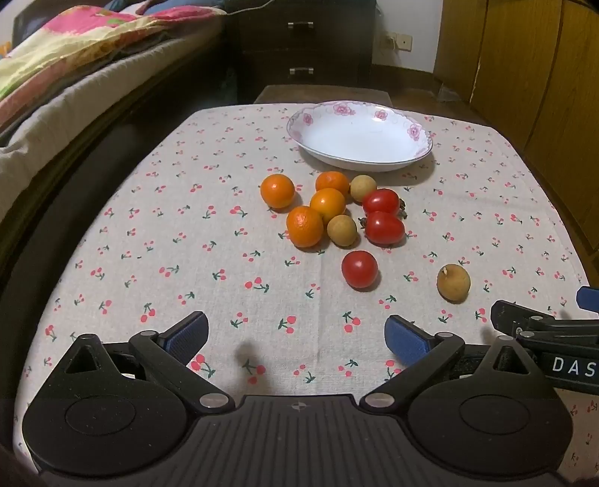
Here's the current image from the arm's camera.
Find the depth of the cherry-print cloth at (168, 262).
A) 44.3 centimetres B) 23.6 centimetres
B)
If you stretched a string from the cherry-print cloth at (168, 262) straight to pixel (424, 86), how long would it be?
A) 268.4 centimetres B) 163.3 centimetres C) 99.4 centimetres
B)
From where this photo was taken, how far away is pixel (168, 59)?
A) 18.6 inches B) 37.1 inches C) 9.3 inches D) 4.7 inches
A)
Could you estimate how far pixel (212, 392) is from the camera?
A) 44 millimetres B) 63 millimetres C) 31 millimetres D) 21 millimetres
B)
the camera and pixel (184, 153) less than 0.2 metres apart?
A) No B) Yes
A)
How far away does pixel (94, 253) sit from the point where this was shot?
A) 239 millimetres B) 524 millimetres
A)
